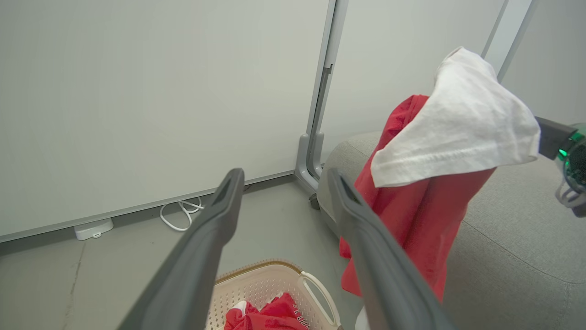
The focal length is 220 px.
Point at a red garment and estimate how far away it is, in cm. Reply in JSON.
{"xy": [279, 314], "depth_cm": 44.2}
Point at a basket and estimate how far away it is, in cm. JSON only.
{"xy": [271, 277], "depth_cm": 47.9}
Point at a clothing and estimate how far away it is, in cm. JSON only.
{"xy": [470, 133], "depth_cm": 14.9}
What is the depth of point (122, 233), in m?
0.65
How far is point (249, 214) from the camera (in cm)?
79.2
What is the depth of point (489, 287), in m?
0.33
